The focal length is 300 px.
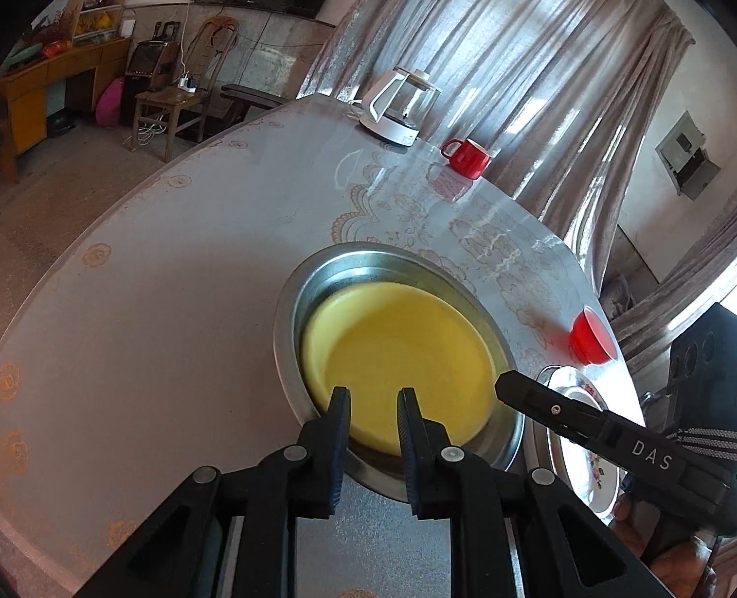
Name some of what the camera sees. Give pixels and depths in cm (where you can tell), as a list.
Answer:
- glass kettle (400, 107)
- red mug (467, 158): 65.4 cm
- yellow bowl (400, 356): 18.0 cm
- red bowl (591, 337): 36.3 cm
- steel bowl (326, 274): 17.8 cm

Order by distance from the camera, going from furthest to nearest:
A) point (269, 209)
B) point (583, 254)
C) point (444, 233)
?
point (583, 254), point (444, 233), point (269, 209)

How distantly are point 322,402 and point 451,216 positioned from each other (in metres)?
0.41

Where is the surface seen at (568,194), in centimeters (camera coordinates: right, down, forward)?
(124.6, -68.2, 148.6)

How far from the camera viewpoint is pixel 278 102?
4.808 ft

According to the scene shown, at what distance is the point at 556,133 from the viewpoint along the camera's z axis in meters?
1.34

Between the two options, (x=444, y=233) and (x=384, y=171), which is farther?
(x=384, y=171)

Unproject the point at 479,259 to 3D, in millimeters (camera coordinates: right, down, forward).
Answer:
(162, -60, 414)

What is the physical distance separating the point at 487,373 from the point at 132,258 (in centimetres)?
26.5

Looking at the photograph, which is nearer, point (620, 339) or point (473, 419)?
point (473, 419)

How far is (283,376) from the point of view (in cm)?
12.2

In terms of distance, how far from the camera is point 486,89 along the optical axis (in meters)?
1.35

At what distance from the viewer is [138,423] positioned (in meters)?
0.12

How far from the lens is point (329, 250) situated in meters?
0.19

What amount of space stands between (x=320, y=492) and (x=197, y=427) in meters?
0.11

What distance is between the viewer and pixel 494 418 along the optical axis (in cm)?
15.2

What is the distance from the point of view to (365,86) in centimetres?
150.0

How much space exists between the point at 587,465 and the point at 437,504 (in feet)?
1.00
